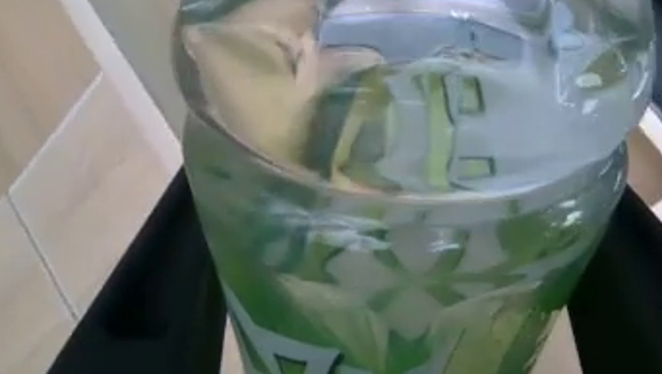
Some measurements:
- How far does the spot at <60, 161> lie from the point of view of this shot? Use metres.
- About 0.359 m from the camera.
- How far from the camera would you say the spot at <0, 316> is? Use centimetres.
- It's roughly 42.7 cm from the lens.
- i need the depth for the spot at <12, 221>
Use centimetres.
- 39.8 cm.
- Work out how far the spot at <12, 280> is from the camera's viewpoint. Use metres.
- Depth: 0.409 m.
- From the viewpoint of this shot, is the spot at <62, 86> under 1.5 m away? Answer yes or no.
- Yes.
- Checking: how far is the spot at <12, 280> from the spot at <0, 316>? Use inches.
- About 1.4 in apart.
